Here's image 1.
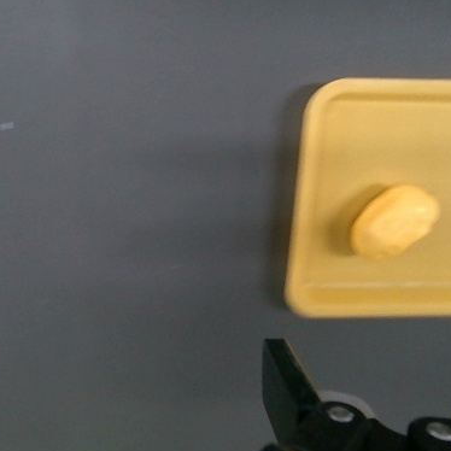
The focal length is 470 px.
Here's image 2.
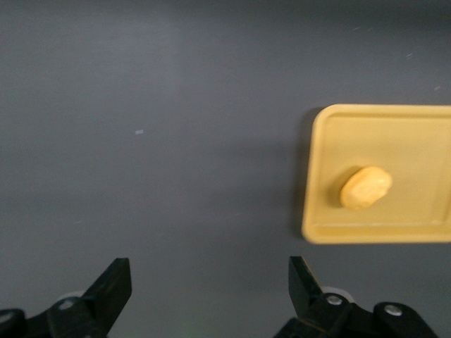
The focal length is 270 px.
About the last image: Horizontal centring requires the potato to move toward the left.
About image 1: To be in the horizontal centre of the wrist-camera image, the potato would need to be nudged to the left.
